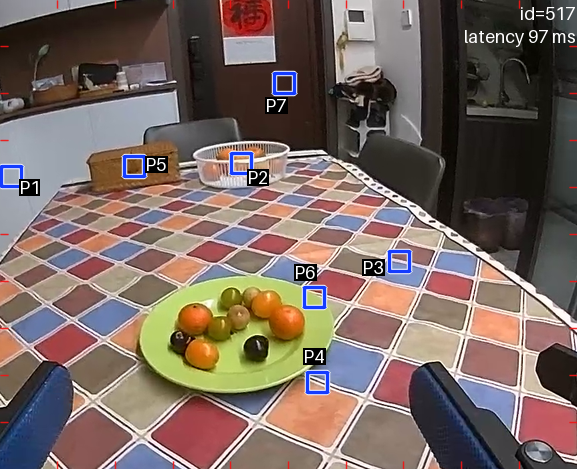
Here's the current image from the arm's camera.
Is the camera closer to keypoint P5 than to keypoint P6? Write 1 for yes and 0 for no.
0
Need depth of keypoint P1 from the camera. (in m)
Maybe 1.645 m.
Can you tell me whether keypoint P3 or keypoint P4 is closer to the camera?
Keypoint P4 is in front.
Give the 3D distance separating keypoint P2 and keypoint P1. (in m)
Around 1.389 m, point to point.
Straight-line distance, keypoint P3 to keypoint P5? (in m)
About 0.763 m, straight-line.
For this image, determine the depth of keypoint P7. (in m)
2.559 m or so.
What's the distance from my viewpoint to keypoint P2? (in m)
It's roughly 0.980 m from the lens.
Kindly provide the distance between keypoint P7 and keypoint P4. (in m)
2.442 m
